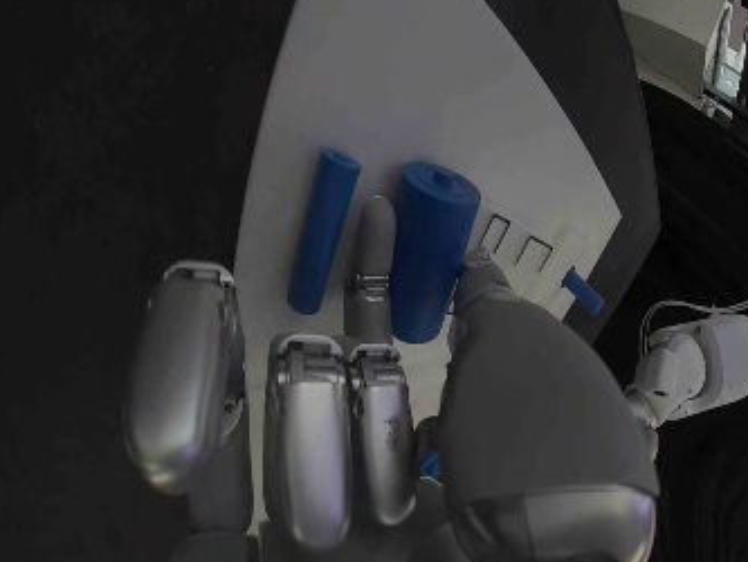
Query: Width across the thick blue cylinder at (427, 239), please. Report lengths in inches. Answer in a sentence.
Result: Edge to edge, the thick blue cylinder at (427, 239) spans 1 in.
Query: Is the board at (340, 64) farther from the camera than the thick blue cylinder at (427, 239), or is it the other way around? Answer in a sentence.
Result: Between the thick blue cylinder at (427, 239) and the board at (340, 64), the one that lies farther from the camera is the thick blue cylinder.
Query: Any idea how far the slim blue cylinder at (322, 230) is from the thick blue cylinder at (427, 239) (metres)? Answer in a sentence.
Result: Between the slim blue cylinder at (322, 230) and the thick blue cylinder at (427, 239), the distance is 0.04 m.
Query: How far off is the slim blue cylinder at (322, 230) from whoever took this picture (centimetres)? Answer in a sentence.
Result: The slim blue cylinder at (322, 230) is at a depth of 10 cm.
